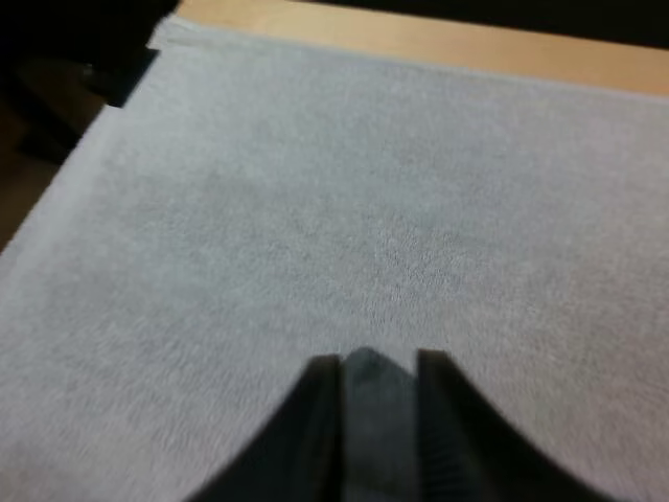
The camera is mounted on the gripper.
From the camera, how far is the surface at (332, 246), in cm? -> 44.6 centimeters.
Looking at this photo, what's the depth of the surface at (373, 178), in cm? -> 45.9 centimeters.
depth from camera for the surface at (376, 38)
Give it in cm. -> 51.5 centimeters.
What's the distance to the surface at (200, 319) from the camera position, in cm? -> 45.5 centimeters.
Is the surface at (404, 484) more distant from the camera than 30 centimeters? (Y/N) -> Y.
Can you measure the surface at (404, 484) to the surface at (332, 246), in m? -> 0.165 meters.
